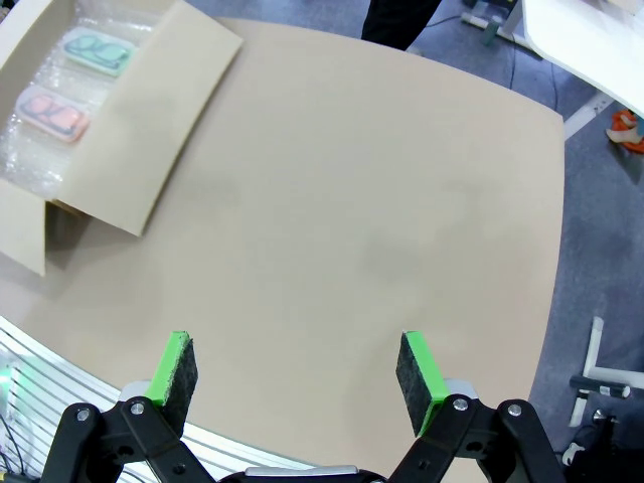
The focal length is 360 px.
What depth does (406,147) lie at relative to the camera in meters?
0.476

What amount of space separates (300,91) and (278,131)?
73 mm

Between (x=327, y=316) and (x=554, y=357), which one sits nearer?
(x=327, y=316)

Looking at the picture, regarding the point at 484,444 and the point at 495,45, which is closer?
the point at 484,444

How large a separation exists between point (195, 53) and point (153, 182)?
0.624ft

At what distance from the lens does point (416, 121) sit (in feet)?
1.588

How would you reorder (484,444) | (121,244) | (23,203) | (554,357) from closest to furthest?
(484,444) < (23,203) < (121,244) < (554,357)

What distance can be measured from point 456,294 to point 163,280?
37.7 cm

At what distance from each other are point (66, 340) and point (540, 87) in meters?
2.091

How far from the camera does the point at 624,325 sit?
128.7 centimetres

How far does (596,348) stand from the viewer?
123.6 cm

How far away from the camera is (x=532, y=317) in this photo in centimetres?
43.4

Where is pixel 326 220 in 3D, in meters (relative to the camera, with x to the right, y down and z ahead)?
(0.005, -0.035, 0.455)

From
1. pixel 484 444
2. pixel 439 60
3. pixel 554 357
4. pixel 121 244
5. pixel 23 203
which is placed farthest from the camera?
pixel 439 60

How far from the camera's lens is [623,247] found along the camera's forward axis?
1.361m

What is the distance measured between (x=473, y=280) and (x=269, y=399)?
299 millimetres

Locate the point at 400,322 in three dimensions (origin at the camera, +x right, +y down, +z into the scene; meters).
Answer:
(0.096, 0.090, 0.433)

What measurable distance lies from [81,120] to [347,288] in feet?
1.456

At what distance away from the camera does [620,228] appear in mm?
1378

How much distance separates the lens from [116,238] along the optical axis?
1.481 ft

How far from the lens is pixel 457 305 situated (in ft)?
1.433

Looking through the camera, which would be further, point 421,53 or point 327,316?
point 421,53

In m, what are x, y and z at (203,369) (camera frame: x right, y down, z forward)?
(-0.148, 0.151, 0.421)
